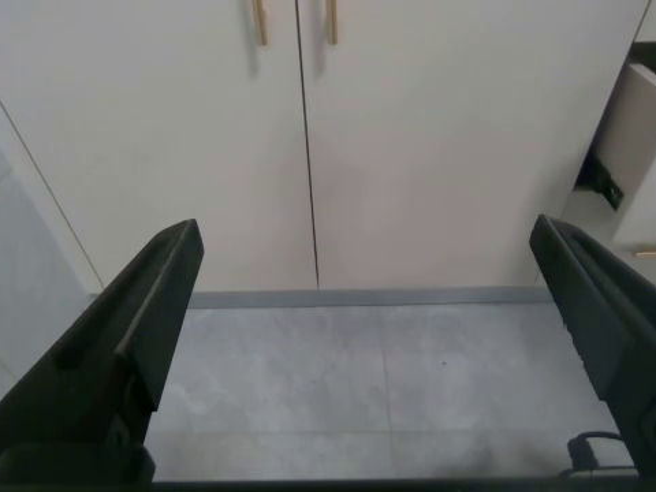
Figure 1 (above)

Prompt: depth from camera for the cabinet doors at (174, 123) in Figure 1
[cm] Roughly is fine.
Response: 62

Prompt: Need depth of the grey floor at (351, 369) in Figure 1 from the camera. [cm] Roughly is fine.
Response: 87

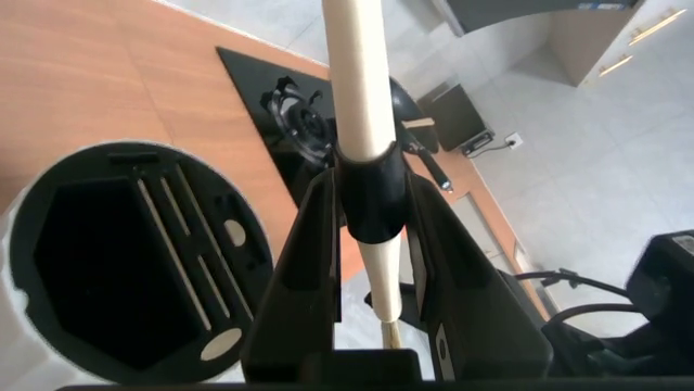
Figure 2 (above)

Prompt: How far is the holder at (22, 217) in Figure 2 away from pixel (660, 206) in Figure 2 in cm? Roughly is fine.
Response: 231

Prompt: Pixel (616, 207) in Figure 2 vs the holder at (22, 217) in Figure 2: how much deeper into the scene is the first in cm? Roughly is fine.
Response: 164

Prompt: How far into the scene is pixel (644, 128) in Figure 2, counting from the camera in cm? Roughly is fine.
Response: 170

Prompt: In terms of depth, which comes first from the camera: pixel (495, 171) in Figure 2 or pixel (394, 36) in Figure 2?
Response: pixel (394, 36) in Figure 2

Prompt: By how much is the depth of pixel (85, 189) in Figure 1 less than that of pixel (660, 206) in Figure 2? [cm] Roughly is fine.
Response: 102

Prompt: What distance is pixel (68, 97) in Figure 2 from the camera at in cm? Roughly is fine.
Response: 40

